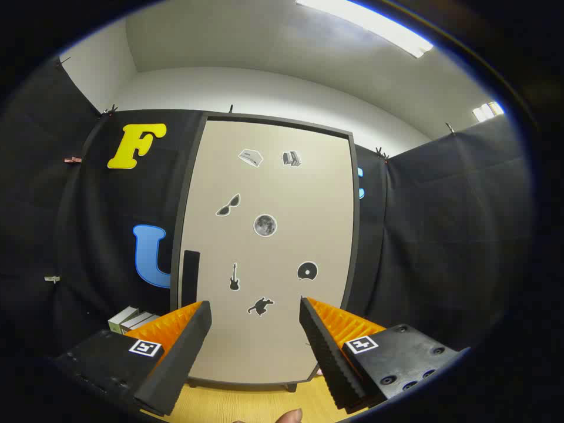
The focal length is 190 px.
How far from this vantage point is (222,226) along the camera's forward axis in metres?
0.351

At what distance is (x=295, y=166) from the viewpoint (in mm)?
405

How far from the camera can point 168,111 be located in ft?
2.744

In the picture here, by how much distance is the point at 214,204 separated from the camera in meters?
0.355

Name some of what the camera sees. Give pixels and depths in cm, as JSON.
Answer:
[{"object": "cabinet door", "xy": [279, 200], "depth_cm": 38.4}, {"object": "dark vertical handle", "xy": [191, 275], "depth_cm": 32.0}]

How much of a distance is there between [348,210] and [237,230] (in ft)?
0.796

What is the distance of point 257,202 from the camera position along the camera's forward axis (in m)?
0.373

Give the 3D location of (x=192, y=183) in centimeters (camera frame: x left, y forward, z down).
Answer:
(17.6, 35.3, -6.6)

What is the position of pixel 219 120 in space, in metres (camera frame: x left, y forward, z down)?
(0.140, 0.395, -0.253)

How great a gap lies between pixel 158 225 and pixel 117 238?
25.4 centimetres

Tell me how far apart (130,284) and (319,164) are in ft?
3.208

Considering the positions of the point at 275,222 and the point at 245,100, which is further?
the point at 245,100

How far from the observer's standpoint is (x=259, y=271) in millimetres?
350

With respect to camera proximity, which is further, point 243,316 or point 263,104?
point 263,104

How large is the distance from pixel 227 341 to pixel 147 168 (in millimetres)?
928

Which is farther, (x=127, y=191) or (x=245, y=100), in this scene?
(x=245, y=100)

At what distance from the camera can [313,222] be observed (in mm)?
389

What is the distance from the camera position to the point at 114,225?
681 millimetres
